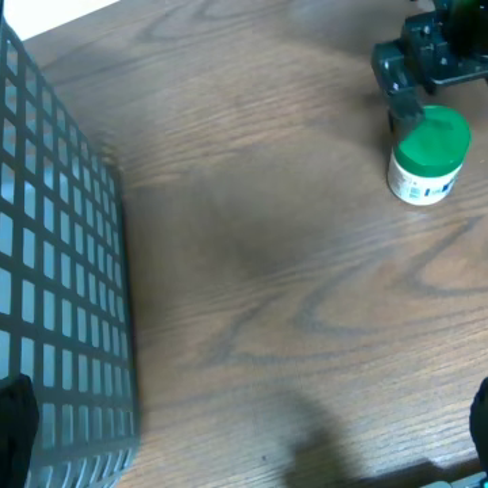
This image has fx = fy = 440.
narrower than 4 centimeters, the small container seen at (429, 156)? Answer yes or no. No
